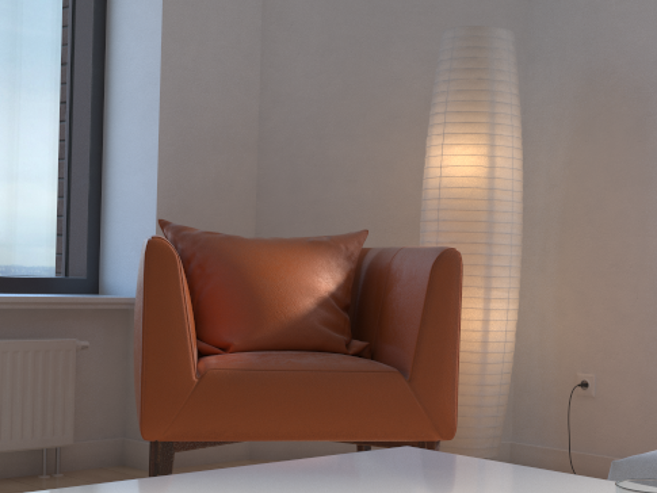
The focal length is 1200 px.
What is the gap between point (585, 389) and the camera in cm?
425

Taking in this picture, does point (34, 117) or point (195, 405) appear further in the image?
point (34, 117)

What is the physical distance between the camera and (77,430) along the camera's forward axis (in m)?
4.16

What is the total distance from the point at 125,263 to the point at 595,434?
1783 millimetres

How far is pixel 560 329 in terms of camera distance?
434cm

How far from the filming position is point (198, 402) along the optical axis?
3.15 metres

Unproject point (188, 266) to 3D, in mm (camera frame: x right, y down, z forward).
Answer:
(-419, 60, 3633)

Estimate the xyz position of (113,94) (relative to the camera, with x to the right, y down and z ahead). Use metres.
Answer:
(-0.78, -0.55, 4.41)

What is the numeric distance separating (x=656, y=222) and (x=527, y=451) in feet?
3.22

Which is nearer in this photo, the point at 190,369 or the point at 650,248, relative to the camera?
the point at 190,369

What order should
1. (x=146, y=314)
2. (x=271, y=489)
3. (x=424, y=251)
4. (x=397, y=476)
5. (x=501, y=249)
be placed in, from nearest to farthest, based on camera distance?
(x=271, y=489)
(x=397, y=476)
(x=146, y=314)
(x=424, y=251)
(x=501, y=249)

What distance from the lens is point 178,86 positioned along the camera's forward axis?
4.26 meters

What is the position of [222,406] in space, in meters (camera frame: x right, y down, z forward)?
(-0.28, 0.42, 3.16)

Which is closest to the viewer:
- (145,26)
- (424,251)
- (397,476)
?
(397,476)

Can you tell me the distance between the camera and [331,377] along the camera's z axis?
3.23m

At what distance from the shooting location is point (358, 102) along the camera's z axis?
14.8ft

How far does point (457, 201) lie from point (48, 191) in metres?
1.52

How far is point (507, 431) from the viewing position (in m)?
4.48

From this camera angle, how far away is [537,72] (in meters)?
4.47

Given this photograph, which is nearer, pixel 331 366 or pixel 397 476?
pixel 397 476

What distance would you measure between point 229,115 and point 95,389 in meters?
1.10

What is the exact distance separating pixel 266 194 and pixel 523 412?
126 centimetres

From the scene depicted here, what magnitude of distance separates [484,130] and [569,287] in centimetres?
72
